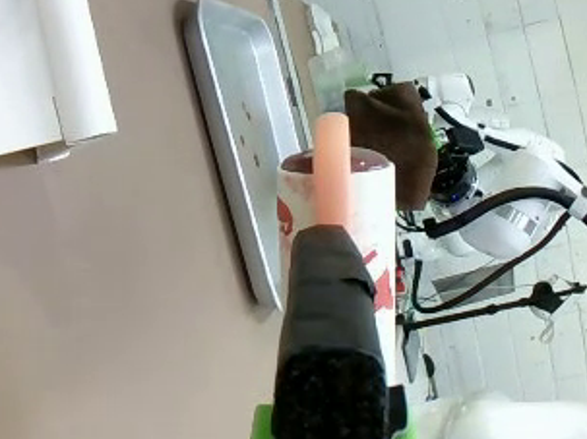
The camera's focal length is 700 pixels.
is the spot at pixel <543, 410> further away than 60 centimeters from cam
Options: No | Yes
Yes
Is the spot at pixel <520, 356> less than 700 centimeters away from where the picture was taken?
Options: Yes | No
Yes
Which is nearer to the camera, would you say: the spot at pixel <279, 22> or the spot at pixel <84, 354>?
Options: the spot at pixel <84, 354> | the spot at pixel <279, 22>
the spot at pixel <84, 354>
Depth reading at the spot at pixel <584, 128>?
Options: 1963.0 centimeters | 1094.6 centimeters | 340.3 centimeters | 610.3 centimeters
340.3 centimeters
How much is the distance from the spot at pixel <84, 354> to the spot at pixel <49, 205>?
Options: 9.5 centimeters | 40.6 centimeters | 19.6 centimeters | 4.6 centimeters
9.5 centimeters
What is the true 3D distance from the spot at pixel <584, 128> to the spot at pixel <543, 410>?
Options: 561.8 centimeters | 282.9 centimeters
282.9 centimeters
